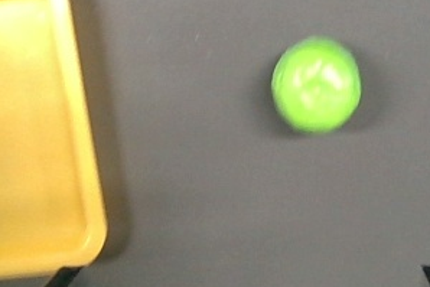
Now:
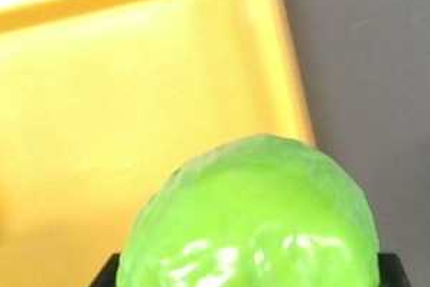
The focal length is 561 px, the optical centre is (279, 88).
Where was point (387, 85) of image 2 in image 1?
[165, 92]
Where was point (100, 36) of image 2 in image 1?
out of view
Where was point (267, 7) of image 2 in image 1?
[61, 21]
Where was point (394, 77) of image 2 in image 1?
[171, 85]
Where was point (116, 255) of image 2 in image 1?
on the gripper
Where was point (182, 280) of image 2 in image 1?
out of view
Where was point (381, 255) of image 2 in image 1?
on the gripper
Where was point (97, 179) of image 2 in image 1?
out of view
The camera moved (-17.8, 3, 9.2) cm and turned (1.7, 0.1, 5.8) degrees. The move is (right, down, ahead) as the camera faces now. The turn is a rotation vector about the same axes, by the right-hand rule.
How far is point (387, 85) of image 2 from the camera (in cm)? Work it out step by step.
In image 1: (165, 92)
Lens distortion: small
Without the rotation = (165, 92) rotated by (-1.7, -0.1, -5.8) degrees = (166, 120)
Shift in x = 166 − 387 = -221 px
Pixels from centre = 166 − 279 = -113 px
Depth = (focal length × move right − pixels from centre × move ahead) / shift = (561 × (-17.8) − (-113) × 9.2) / (-221) = (-9985.8 − (-1039.6)) / (-221) = -8946.2 / (-221) = 40.5 cm
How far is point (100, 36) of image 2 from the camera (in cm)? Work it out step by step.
In image 1: out of view, so can't triangulate
Depth ≈ 40.6 cm
